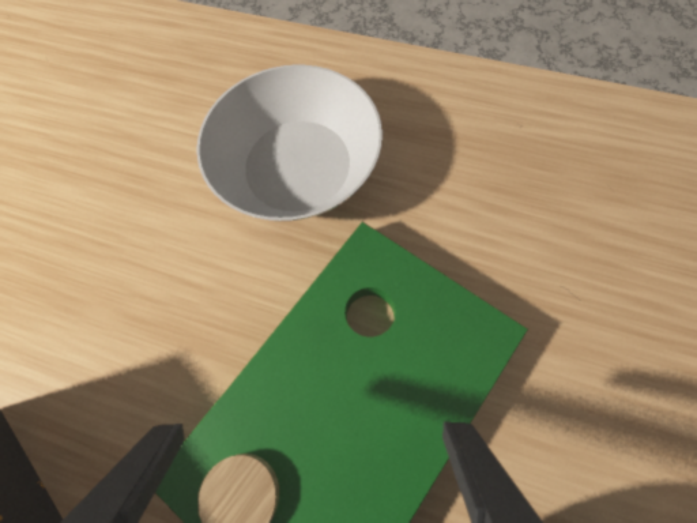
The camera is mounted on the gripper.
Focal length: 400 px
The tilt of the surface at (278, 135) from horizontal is 1 degree.
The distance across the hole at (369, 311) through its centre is 22 mm.
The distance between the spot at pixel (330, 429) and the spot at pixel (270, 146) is 146 mm.
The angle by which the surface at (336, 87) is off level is 62 degrees.
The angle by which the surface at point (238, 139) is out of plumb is 38 degrees.
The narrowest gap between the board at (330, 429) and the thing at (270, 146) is 13 mm.
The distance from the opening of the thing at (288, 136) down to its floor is 23 mm.
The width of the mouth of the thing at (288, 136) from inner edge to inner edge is 86 mm.
